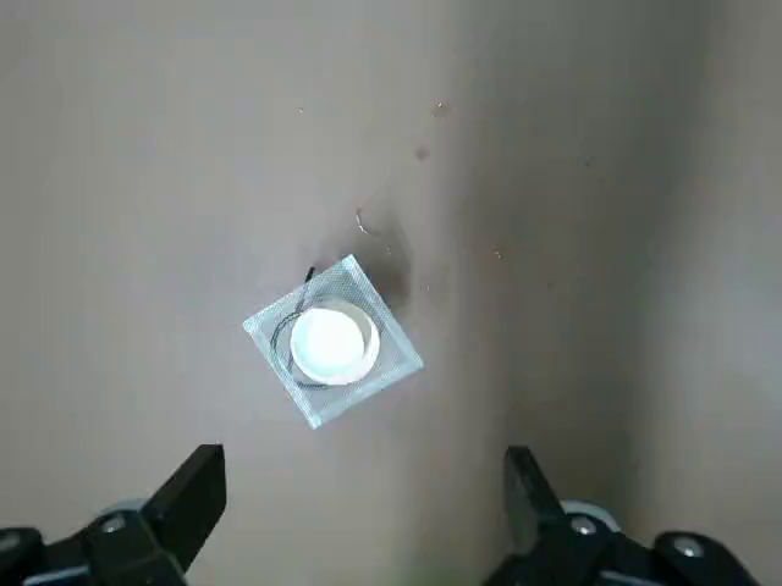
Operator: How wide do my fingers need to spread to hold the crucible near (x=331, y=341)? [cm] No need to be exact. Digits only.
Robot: 8
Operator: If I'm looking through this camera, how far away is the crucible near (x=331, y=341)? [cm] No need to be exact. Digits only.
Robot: 43
